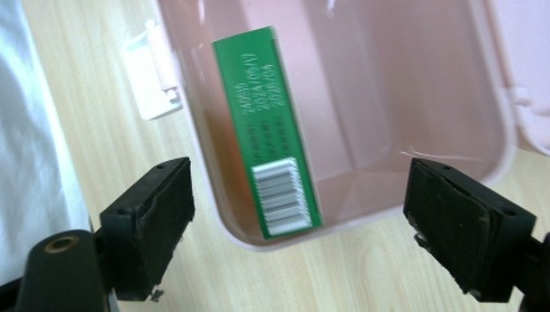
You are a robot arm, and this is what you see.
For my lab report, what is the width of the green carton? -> Roughly 3 cm
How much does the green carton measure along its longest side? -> Roughly 9 cm
